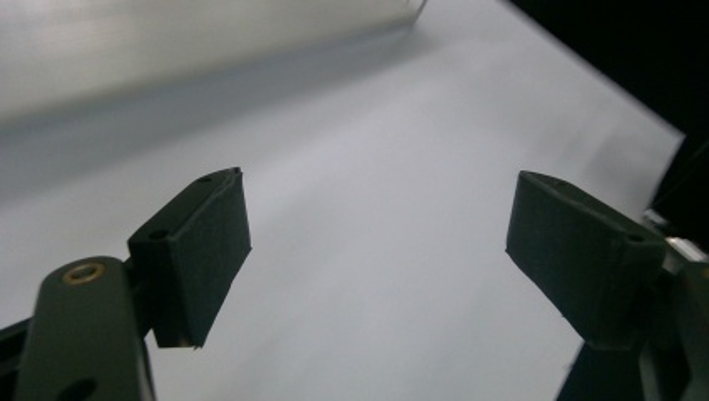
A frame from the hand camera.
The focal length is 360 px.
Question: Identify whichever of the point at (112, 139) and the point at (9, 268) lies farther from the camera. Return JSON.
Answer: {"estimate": "point at (112, 139)"}

